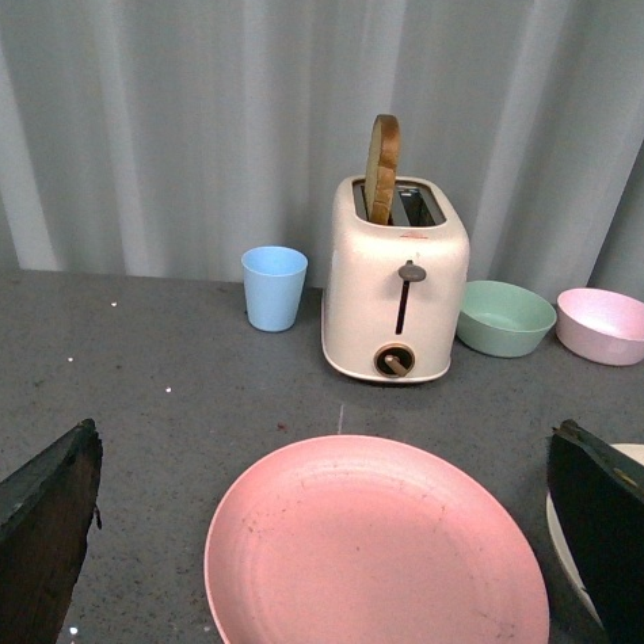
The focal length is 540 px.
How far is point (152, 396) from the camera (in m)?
0.546
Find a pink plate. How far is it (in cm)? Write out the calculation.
Pixel: (347, 538)
Edge pixels: (208, 539), (524, 539)
Size in the image = 524 − 208 = 316 px
Physical size ≈ 22.4 cm
Distance = focal length × physical size / size in the image = 540 × 22.4 / 316 = 38.3 cm
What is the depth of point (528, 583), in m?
0.359
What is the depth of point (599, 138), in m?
0.605
